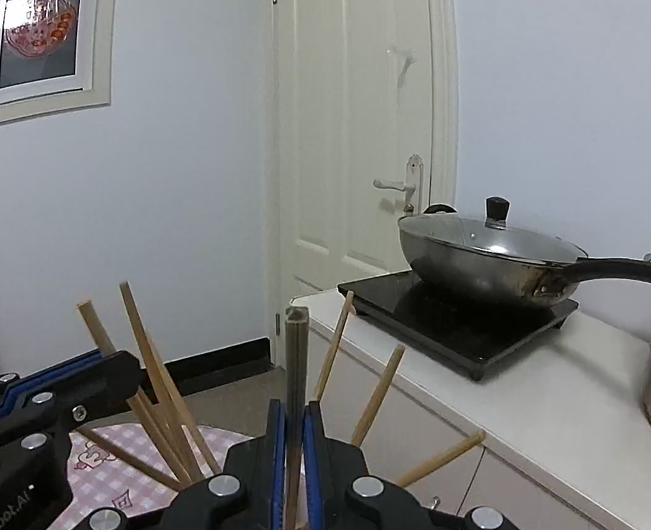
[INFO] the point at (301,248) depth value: 156 cm.
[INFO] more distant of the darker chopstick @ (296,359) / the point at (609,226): The point at (609,226).
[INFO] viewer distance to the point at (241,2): 142 cm.
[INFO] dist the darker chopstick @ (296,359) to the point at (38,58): 176 cm.
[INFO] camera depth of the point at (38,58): 108 cm.
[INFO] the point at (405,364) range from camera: 46 cm.
